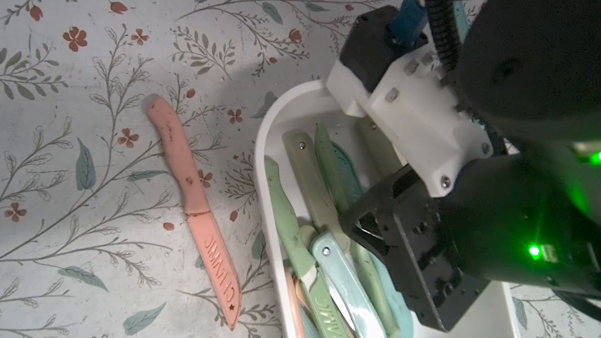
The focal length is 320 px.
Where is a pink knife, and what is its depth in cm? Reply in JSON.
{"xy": [198, 216], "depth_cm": 23.5}
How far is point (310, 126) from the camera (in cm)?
26.0
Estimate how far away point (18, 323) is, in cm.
21.0
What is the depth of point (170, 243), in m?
0.235
